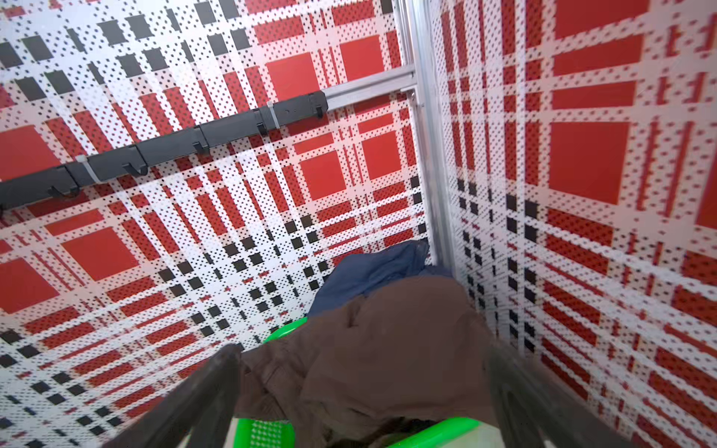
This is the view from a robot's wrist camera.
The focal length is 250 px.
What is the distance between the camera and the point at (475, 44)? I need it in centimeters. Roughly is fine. 31 centimeters
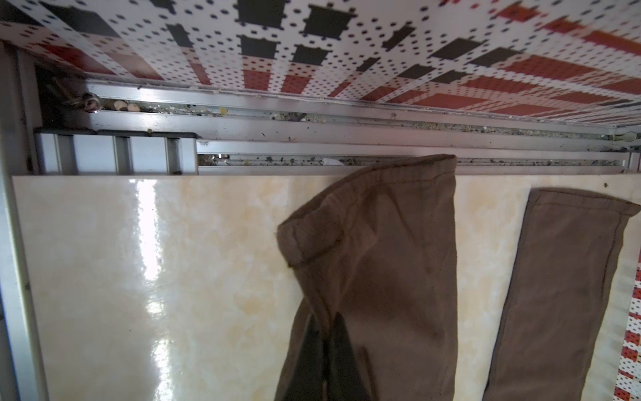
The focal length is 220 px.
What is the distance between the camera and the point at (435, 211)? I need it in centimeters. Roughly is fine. 22 centimeters
